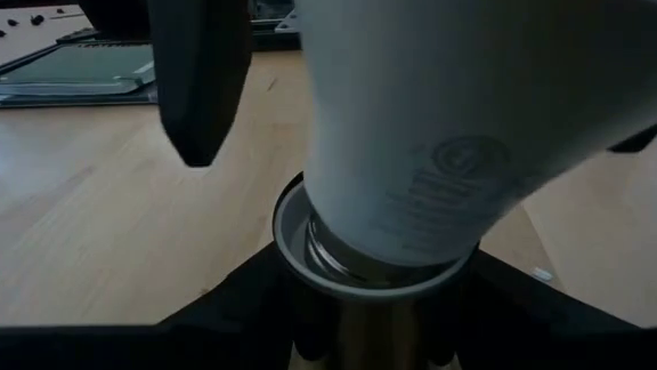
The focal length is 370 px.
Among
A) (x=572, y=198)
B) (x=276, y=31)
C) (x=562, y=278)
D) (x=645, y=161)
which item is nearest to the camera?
(x=562, y=278)

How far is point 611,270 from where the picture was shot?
0.149 meters

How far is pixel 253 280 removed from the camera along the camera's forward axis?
7.4 cm

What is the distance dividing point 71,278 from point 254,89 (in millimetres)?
226

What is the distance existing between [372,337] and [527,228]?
0.423 feet

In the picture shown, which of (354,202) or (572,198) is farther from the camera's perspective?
(572,198)

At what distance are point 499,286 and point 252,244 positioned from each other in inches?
5.15

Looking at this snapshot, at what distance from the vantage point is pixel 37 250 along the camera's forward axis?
0.190 m

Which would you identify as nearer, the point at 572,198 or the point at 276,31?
the point at 572,198

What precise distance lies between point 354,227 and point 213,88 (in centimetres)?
3.7

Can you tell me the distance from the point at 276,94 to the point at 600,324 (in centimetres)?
30.8

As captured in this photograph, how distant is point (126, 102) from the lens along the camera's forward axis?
33.8cm

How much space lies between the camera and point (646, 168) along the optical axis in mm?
202

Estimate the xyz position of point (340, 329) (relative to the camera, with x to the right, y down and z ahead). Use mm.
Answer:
(2, 30, 76)

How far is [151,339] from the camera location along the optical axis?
0.115 ft

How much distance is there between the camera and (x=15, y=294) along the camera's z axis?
0.548 ft

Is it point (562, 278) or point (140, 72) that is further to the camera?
point (140, 72)

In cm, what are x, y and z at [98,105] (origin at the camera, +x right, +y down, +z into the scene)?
(-21.4, -7.4, 34.4)

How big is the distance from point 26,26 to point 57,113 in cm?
51.2

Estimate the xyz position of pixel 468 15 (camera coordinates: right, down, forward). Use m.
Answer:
(0.014, -0.017, 0.037)

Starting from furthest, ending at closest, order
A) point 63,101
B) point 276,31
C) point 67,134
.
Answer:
1. point 276,31
2. point 63,101
3. point 67,134

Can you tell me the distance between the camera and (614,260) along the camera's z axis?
0.501 feet

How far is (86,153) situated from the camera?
0.271 meters
